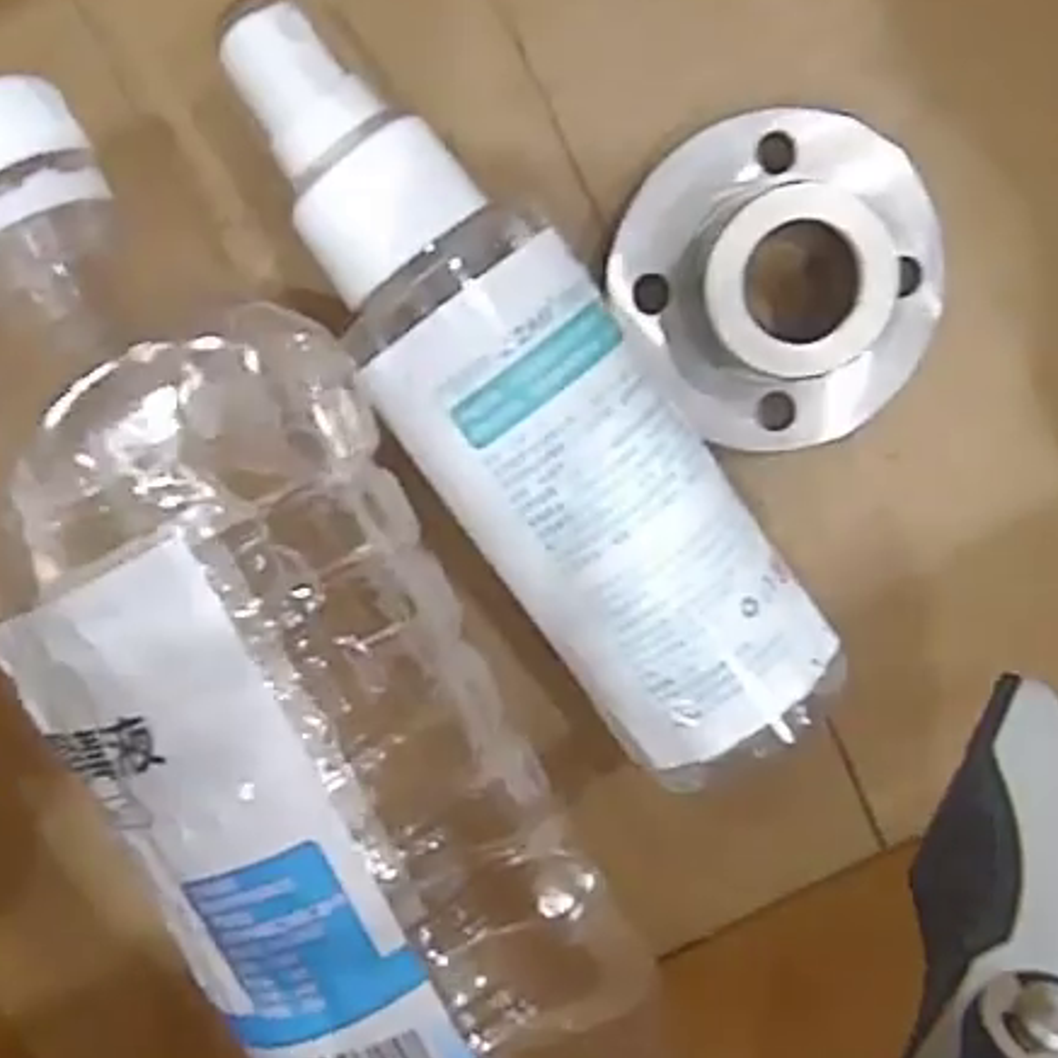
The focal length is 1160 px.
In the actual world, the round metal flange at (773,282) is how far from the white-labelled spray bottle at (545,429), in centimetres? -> About 5.6 centimetres.
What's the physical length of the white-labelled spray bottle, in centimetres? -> About 14.6 centimetres.
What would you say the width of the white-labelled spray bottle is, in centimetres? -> About 3.9 centimetres.
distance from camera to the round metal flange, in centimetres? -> About 19.7 centimetres.
